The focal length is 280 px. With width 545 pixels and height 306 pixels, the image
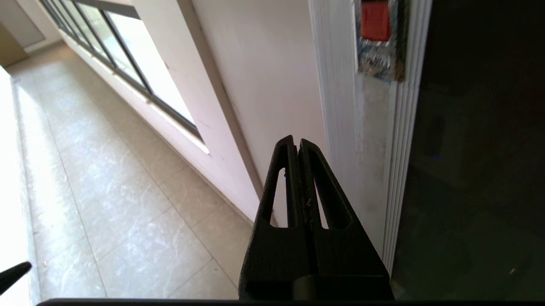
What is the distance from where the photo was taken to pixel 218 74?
825 millimetres

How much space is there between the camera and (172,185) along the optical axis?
6.785ft

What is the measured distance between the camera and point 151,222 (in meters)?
1.847

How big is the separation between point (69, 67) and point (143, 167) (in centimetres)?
385.6

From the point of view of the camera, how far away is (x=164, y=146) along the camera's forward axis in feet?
8.001

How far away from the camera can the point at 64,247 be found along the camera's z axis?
1.875 metres

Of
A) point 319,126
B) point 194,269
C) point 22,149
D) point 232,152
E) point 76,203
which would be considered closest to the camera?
point 319,126

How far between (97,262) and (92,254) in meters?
0.090

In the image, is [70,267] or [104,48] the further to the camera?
[104,48]

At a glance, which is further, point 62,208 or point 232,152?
point 62,208

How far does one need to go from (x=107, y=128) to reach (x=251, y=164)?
2519mm

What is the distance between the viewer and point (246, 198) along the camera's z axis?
1348mm

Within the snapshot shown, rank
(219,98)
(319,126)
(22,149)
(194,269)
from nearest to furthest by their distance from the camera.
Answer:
(319,126) < (219,98) < (194,269) < (22,149)

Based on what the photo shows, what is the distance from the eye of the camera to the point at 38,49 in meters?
5.522

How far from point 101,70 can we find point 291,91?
3.526 m

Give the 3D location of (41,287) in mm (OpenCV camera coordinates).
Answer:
(-1426, 831, 1682)

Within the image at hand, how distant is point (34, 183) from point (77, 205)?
750 millimetres

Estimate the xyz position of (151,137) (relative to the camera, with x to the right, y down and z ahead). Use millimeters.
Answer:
(-1153, -144, 2602)

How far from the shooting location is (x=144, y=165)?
231.3 cm

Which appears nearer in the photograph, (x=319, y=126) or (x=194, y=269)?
(x=319, y=126)

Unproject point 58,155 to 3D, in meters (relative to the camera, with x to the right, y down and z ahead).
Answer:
(-2.173, 0.032, 2.762)

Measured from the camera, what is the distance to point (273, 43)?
1.757 feet

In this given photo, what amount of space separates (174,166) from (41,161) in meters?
1.629
